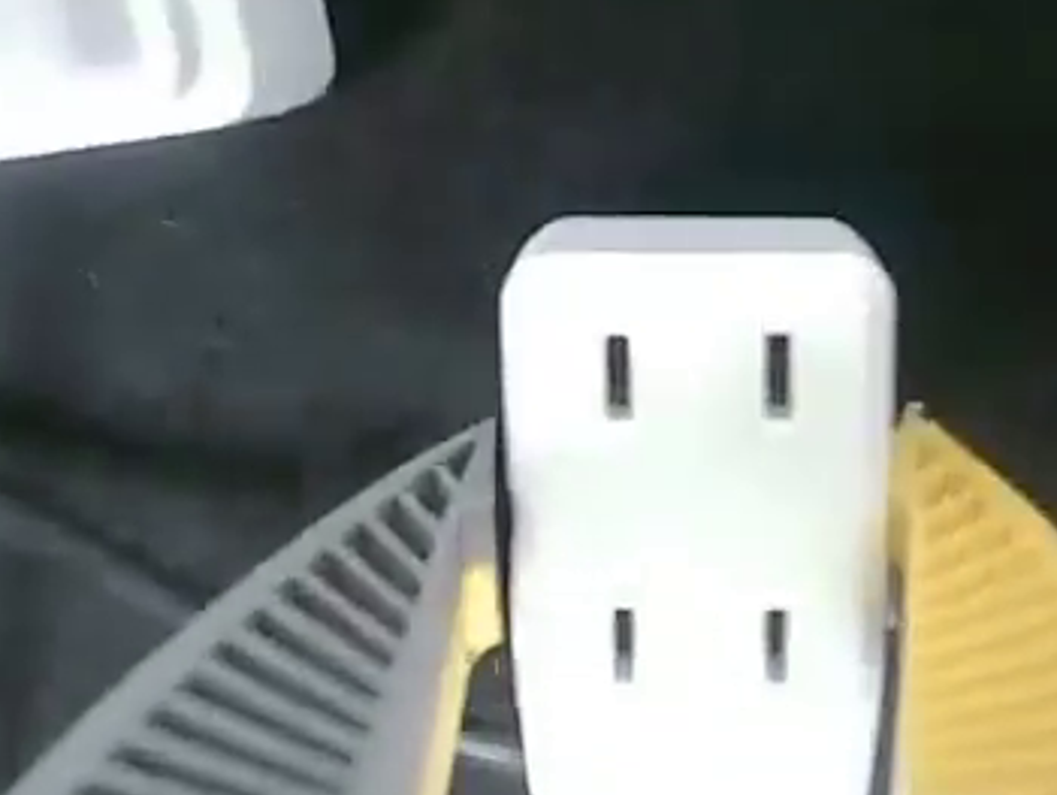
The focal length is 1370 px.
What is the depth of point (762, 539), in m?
0.106
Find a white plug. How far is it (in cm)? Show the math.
Position in the image: (696, 370)
Edge pixels: (511, 548), (883, 548)
Size in pixels = 883 - 511 = 372 px
Physical size ≈ 2.9 cm
Distance from the camera = focal length * physical size / size in pixels = 1370 * 2.9 / 372 = 10.7 cm
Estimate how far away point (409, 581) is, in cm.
10.4
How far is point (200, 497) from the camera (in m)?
0.143
